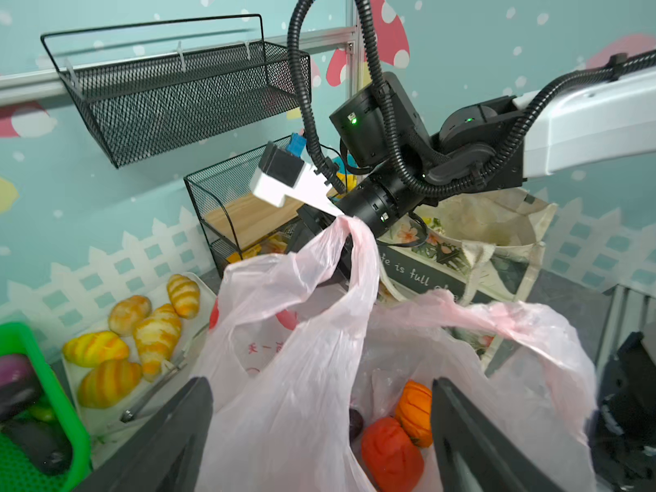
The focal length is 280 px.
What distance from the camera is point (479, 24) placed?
22.27 inches

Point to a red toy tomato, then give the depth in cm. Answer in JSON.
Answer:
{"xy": [389, 451], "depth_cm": 34.4}

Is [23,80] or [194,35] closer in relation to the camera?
[23,80]

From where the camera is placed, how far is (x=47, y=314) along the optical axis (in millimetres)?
511

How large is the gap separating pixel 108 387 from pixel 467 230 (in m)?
0.660

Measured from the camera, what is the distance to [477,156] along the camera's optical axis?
0.232 meters

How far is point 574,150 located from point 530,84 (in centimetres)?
46.3

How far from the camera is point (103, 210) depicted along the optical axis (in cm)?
51.3

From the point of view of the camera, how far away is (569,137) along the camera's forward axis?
212 mm

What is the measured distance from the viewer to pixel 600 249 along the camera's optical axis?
0.599m

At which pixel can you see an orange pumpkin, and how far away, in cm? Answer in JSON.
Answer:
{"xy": [415, 409], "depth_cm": 36.9}

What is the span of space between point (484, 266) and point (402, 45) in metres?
0.593

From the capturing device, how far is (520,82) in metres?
0.562

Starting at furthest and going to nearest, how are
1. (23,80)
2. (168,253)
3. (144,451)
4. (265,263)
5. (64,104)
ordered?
(168,253)
(64,104)
(23,80)
(265,263)
(144,451)

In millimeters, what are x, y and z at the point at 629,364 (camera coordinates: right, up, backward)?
(384, -141, -367)

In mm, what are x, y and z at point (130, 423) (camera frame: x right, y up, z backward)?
(-289, -242, -400)

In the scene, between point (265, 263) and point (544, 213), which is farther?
point (544, 213)

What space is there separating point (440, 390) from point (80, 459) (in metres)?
0.429

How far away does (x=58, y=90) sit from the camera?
1.263 feet
